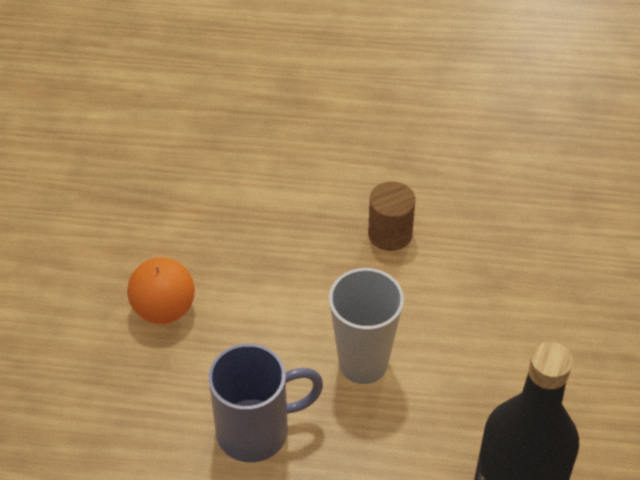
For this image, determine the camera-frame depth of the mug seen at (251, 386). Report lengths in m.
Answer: 1.22 metres.
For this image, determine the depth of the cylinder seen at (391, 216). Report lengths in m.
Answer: 1.31 metres.
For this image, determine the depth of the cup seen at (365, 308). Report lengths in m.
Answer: 1.24 metres.
